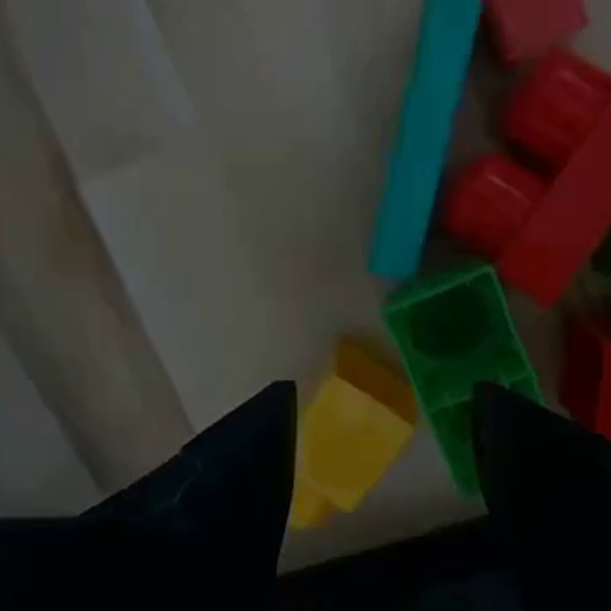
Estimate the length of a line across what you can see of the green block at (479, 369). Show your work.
Actual span: about 3.2 cm
Edge pixels: (417, 397), (524, 350)
Span in pixels = sqrt((524 - 417)^2 + (397 - 350)^2) = 117 px
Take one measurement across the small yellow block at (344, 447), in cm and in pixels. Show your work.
Actual span: about 6.1 cm
Edge pixels: (306, 527), (388, 358)
Span in pixels = sqrt((388 - 306)^2 + (527 - 358)^2) = 188 px
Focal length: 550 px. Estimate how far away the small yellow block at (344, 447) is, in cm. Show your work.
Depth = focal length * actual span / span in pixels = 550 * 6.1 / 188 = 17.8 cm
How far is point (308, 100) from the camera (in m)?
0.170
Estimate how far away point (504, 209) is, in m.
0.149
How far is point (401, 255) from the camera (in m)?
0.158
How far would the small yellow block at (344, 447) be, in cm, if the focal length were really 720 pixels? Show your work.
Depth = focal length * actual span / span in pixels = 720 * 6.1 / 188 = 23.4 cm
